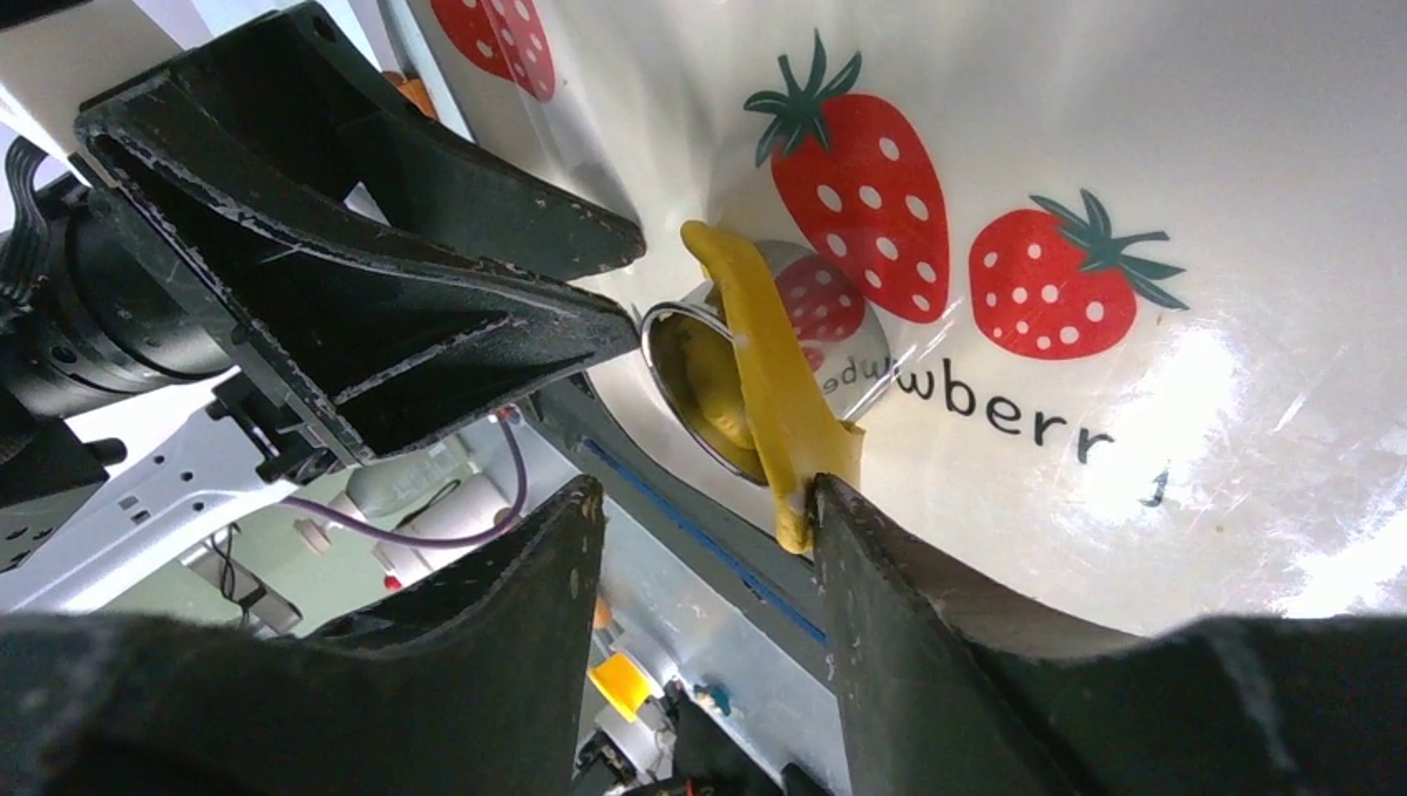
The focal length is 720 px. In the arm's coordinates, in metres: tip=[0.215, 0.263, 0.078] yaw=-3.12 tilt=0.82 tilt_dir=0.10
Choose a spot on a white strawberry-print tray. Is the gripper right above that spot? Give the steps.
White strawberry-print tray: at (1092, 178)
Going straight down, the gripper lands at: (798, 407)
Offset right in the picture ≈ 0.026 m
Offset up in the picture ≈ 0.058 m
Picture right, in the arm's axes = (cos(yaw), sin(yaw)) = (cos(-3.12), sin(-3.12)) = (-1.000, -0.022)
Picture up, in the arm's axes = (-sin(yaw), cos(yaw)) = (0.022, -1.000)
Move = offset right × picture right + offset up × picture up = 0.026 × (-1.000, -0.022) + 0.058 × (0.022, -1.000) = (-0.025, -0.059) m
Target = tip + move = (0.215, 0.263) + (-0.025, -0.059) = (0.190, 0.204) m
Distance to move = √((-0.025)² + (-0.059)²) = 0.064 m
Lined up (within 0.02 m)? 0.064 ≥ 0.02, so no
